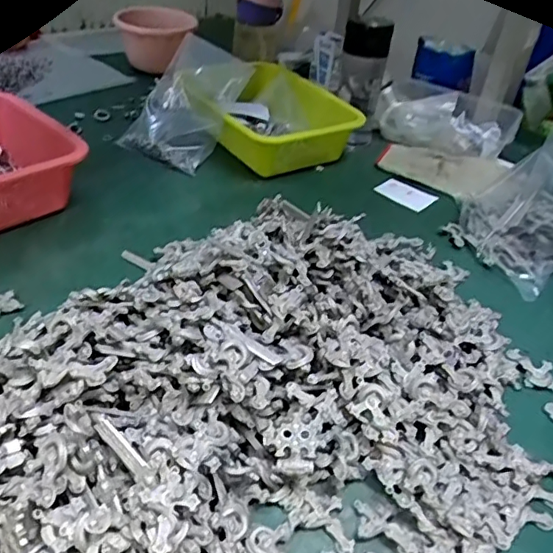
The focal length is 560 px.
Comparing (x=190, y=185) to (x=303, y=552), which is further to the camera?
(x=190, y=185)

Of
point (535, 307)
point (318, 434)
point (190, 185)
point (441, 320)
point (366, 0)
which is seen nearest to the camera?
point (318, 434)

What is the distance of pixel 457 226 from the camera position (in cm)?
70.4

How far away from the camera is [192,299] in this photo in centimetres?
43.2

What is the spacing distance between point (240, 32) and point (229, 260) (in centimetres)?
67.7

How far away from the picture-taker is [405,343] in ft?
1.485

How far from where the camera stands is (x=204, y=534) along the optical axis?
338mm

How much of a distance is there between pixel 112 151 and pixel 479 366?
59.3cm

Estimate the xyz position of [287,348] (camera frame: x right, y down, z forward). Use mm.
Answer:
(8, 56, 433)

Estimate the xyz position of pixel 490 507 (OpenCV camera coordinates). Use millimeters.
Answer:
(147, 159, 384)

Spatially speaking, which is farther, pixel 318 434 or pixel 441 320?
pixel 441 320

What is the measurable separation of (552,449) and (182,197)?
513 mm

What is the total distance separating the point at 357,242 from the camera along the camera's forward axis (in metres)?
0.510

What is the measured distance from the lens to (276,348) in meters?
0.437

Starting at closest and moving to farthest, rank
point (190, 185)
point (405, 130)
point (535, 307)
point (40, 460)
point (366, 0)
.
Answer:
point (40, 460), point (535, 307), point (190, 185), point (405, 130), point (366, 0)

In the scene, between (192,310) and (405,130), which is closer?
(192,310)

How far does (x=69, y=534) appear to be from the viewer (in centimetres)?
31.9

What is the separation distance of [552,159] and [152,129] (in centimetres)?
52.4

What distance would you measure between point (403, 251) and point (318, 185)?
0.847ft

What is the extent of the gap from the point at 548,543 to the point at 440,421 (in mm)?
104

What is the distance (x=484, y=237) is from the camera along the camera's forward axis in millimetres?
676

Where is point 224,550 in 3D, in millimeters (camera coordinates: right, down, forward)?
(-32, 169, 343)

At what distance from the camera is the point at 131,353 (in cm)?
40.0
